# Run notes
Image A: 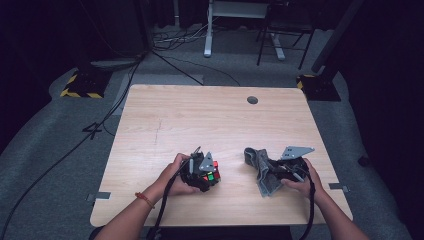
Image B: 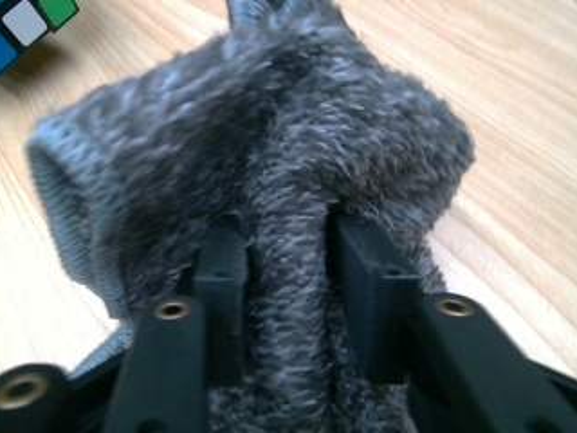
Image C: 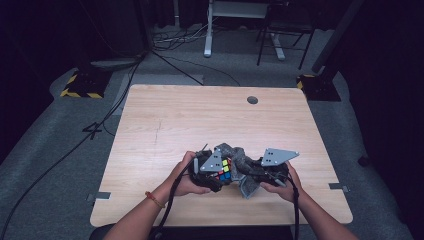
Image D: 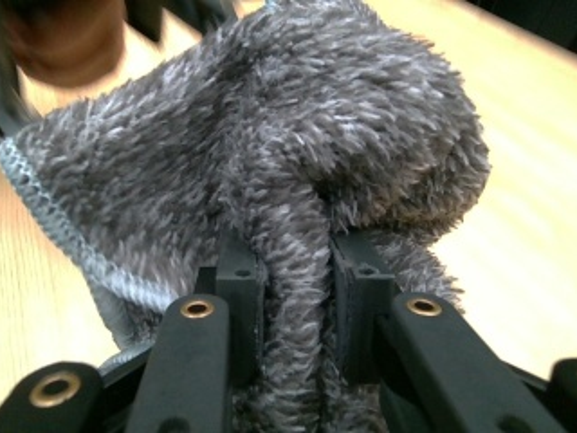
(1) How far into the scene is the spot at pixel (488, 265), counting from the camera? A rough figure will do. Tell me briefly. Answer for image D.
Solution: Somewhere near 25 cm.
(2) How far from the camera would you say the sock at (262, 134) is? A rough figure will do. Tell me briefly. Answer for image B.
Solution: Depth: 9 cm.
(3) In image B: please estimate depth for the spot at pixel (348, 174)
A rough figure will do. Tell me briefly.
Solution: 9 cm, roughly.
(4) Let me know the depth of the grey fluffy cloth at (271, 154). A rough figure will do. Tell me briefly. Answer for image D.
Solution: Around 8 cm.
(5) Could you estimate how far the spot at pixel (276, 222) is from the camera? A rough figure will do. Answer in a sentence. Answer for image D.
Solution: It's about 8 cm away.
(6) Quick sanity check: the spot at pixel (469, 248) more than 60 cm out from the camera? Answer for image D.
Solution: No
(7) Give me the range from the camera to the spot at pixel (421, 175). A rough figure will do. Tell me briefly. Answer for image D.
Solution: Looks like 9 cm.
